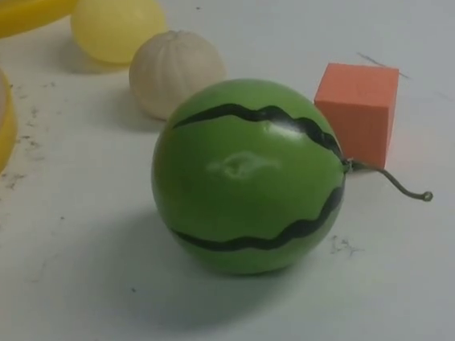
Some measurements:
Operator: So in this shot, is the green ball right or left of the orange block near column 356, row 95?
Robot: Left.
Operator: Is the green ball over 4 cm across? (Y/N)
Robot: Y.
